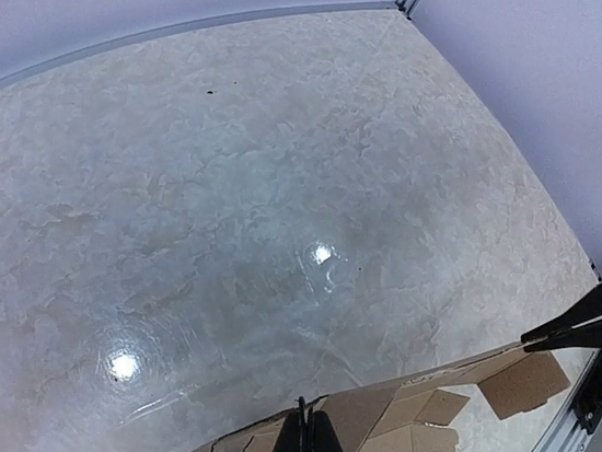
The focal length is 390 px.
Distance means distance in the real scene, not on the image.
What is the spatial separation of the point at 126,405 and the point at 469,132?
0.581m

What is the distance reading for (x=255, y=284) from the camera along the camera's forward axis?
35.5 cm

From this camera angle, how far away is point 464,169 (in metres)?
0.518

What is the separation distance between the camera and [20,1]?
0.301m

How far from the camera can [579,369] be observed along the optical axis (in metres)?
0.441

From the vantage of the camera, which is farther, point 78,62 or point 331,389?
point 78,62

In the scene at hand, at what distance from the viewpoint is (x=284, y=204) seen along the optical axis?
0.400 m

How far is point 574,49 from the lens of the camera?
0.491 meters

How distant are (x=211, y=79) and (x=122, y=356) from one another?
33.0 centimetres

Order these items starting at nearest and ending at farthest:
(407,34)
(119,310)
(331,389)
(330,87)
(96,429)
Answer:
(96,429), (119,310), (331,389), (330,87), (407,34)

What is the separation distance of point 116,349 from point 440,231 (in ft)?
1.238

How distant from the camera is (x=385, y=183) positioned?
45.6 centimetres

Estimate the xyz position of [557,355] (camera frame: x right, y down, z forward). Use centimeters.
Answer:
(36.0, 17.9, 43.8)

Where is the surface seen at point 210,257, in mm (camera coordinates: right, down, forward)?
(-84, 29, 352)

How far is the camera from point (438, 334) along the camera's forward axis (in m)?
0.391

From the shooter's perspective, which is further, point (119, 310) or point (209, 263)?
point (209, 263)

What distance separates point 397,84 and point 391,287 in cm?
32.4

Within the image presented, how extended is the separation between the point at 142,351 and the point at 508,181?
1.806ft

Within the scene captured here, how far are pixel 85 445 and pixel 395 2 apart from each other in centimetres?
89.1

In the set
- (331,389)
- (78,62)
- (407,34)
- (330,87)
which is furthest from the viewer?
(407,34)

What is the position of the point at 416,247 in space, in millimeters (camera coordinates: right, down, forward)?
(132, 25, 430)

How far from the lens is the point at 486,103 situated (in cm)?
68.8

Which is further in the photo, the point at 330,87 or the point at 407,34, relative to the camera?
the point at 407,34
